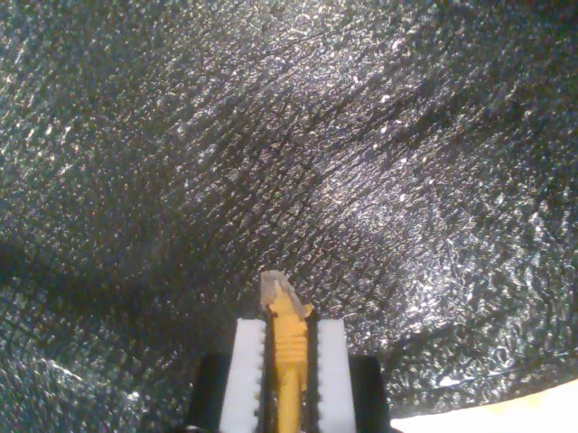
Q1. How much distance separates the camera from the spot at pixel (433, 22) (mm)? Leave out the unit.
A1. 291

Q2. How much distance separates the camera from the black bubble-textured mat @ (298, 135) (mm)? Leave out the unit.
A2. 298

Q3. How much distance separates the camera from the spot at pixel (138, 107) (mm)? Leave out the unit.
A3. 301

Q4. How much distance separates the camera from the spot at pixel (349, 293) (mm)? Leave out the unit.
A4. 304

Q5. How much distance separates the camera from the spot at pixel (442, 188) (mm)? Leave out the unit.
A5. 297

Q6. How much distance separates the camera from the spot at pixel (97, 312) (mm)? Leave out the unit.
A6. 311

